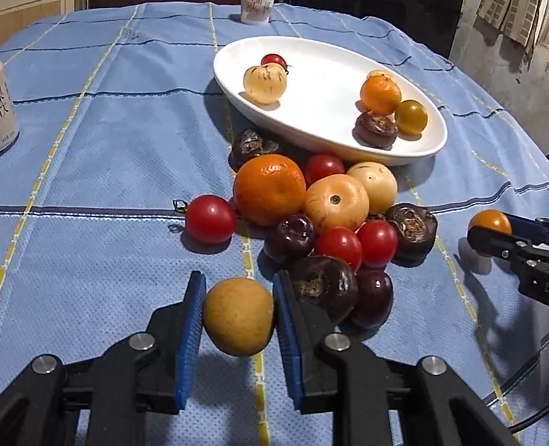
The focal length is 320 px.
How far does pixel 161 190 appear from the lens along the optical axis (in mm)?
216

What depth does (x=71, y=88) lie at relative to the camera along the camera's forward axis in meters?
0.283

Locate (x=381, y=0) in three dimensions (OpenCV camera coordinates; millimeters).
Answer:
(543, -1026, 1189)

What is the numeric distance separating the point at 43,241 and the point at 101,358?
0.146 m

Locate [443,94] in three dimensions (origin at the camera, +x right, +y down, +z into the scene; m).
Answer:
(0.287, -0.205, 0.451)

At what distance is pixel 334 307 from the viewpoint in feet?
0.497

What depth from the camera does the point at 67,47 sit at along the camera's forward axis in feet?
1.175

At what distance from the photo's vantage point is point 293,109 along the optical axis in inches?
11.88

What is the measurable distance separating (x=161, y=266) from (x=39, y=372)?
0.121 meters

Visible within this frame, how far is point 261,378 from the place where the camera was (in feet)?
0.487

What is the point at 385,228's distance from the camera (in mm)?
197

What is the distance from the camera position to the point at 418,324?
0.601 ft

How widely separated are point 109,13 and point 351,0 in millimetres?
1130

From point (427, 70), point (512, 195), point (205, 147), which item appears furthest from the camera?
point (427, 70)

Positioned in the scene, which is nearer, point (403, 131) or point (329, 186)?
point (329, 186)

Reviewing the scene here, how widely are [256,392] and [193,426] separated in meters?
0.035

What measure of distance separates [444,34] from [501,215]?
69.44 inches

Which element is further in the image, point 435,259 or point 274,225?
point 435,259

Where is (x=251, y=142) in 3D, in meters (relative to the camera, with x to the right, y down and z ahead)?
(-0.017, -0.061, 0.237)

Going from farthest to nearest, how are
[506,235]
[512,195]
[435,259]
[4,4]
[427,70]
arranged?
1. [4,4]
2. [427,70]
3. [512,195]
4. [435,259]
5. [506,235]

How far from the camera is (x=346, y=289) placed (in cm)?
15.3

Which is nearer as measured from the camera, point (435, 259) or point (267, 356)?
point (267, 356)

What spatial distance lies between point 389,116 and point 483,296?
218 mm
